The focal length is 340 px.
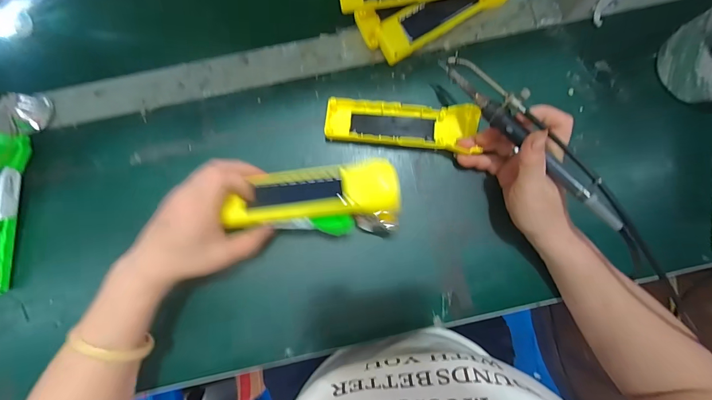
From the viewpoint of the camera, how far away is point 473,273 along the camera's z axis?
0.37m

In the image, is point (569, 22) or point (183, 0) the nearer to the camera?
point (569, 22)

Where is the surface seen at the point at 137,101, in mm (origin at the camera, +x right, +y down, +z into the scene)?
(-245, -110, 382)

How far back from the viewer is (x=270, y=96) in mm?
383

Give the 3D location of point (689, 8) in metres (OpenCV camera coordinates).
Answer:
(0.363, -0.209, 0.370)

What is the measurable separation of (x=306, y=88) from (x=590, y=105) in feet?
1.06

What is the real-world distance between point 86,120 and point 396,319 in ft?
1.34

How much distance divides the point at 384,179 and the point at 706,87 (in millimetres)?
369

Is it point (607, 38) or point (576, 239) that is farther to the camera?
point (607, 38)

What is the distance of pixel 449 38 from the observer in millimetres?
393

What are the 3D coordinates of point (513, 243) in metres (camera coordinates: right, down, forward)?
(0.172, 0.048, 0.370)

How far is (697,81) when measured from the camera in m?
0.37

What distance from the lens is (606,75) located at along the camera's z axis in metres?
0.39

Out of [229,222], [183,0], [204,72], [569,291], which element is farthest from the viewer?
[183,0]

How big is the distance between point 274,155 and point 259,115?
0.05m

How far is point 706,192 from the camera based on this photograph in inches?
15.47

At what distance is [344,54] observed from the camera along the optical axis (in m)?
0.39

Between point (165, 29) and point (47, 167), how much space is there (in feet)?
1.43

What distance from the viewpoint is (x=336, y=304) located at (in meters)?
0.36

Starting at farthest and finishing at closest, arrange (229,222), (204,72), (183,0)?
(183,0)
(204,72)
(229,222)

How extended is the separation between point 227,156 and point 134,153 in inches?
4.05

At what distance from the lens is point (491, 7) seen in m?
0.39
